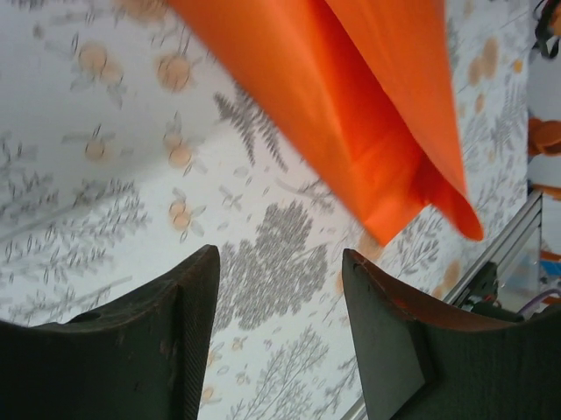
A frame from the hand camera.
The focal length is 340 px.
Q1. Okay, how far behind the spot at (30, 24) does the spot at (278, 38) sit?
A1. The spot at (278, 38) is farther by 32 mm.

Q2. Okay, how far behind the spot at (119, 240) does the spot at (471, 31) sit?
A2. The spot at (471, 31) is farther by 189 mm.

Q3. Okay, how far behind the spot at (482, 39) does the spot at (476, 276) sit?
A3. The spot at (476, 276) is farther by 87 mm.

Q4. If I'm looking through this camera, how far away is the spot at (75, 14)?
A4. Estimated at 152 mm.

